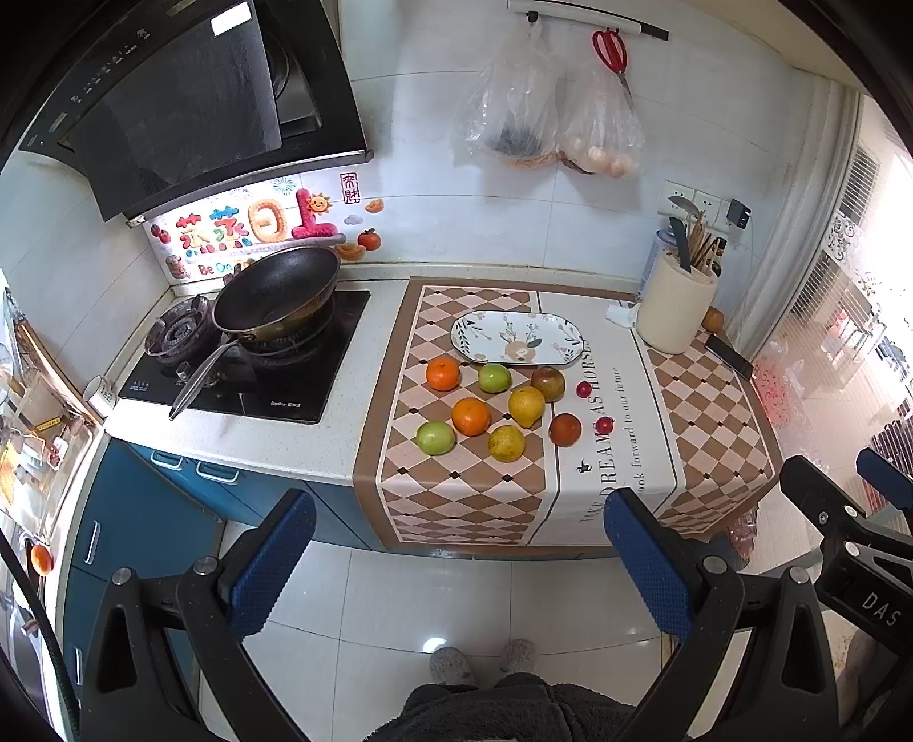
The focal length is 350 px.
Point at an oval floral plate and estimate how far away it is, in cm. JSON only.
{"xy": [512, 338], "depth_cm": 72.6}
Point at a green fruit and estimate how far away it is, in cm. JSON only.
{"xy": [435, 439], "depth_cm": 53.8}
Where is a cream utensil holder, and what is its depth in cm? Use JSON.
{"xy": [677, 297], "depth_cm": 61.1}
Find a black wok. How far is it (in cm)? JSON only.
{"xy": [274, 294], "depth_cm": 74.2}
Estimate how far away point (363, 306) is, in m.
0.814
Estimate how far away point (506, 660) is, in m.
0.864
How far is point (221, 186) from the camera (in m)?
0.567
